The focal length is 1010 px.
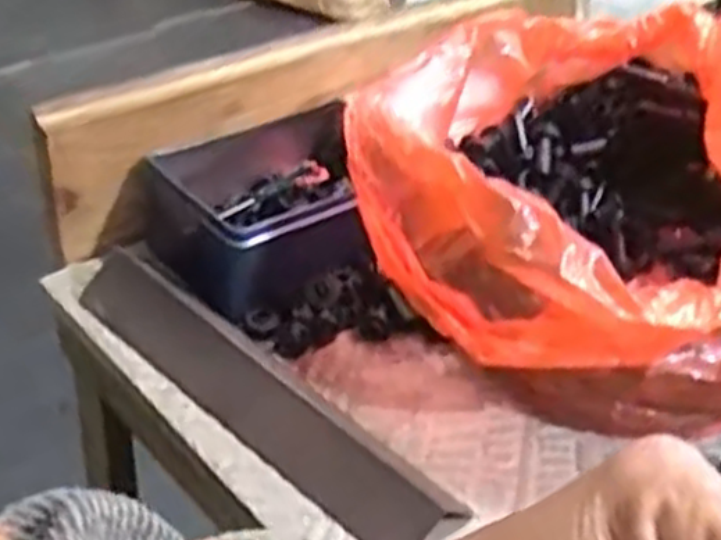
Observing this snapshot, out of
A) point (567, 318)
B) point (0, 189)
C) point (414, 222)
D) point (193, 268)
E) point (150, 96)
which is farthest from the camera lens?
point (0, 189)

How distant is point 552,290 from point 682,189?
21.7 cm

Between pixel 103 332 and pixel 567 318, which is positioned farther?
pixel 103 332

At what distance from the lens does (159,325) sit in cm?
53.0

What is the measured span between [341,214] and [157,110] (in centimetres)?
12.1

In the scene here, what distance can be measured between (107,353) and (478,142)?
0.251 metres

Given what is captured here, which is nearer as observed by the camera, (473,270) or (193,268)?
(473,270)

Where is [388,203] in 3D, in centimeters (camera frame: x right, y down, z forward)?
(1.4, -3.3, 50.5)

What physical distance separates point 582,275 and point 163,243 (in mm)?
291

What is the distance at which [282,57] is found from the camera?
24.37 inches

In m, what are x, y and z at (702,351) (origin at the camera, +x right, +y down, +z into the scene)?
(0.169, 0.040, 0.491)

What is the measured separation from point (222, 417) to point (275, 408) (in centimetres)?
2.9

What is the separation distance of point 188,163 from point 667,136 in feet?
0.999

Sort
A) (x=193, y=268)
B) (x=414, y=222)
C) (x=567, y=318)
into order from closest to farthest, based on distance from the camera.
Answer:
(x=567, y=318), (x=414, y=222), (x=193, y=268)

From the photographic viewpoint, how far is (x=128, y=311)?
0.541m

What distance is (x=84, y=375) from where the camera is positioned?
23.00 inches

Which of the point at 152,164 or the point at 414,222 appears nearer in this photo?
the point at 414,222

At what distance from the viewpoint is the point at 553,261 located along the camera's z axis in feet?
1.467

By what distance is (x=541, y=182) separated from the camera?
0.632m

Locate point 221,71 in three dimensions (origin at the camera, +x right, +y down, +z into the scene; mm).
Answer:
(-81, -116, 593)

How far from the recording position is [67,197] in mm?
556

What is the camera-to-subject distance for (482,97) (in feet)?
2.126

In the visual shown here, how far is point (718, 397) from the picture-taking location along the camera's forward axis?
0.487 metres
